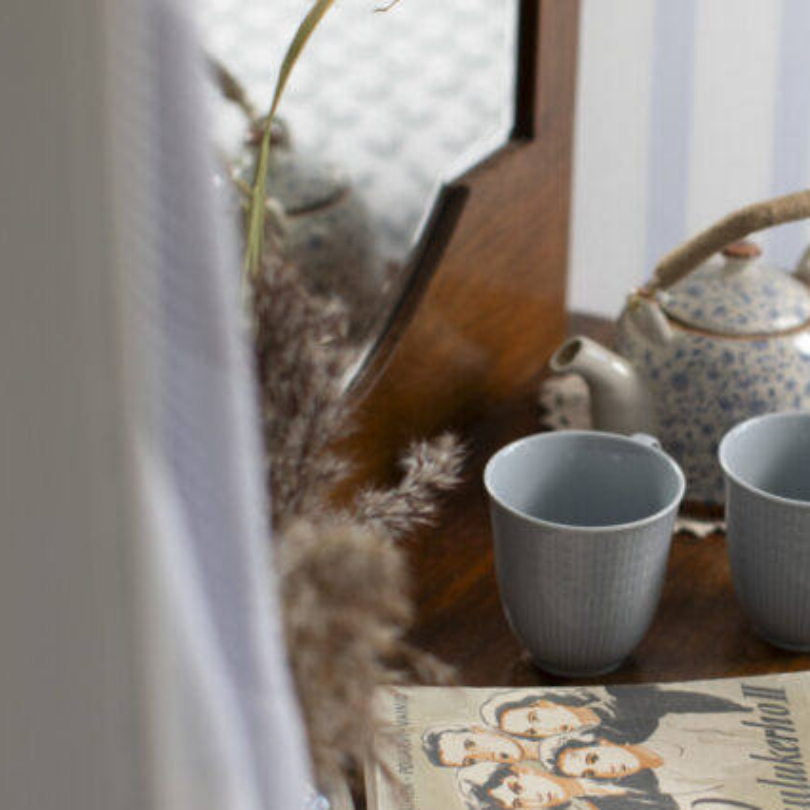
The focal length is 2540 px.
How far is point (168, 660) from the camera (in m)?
0.704
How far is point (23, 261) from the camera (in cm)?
69.5
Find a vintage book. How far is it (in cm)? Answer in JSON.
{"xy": [628, 807], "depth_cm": 96.1}
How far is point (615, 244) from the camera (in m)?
1.553
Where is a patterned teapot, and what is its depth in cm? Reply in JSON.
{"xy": [731, 331], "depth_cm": 120.2}
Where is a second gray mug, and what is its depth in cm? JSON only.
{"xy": [580, 544], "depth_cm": 102.3}
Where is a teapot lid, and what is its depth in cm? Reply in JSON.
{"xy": [738, 297], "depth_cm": 121.0}
